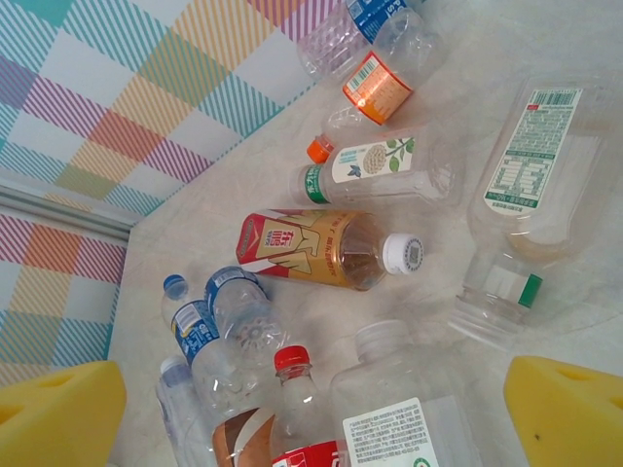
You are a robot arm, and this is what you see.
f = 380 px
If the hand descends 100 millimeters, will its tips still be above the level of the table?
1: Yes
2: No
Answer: 1
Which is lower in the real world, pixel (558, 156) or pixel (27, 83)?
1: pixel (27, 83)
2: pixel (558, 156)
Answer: 2
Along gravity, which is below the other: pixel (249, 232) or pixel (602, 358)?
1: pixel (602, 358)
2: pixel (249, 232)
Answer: 1
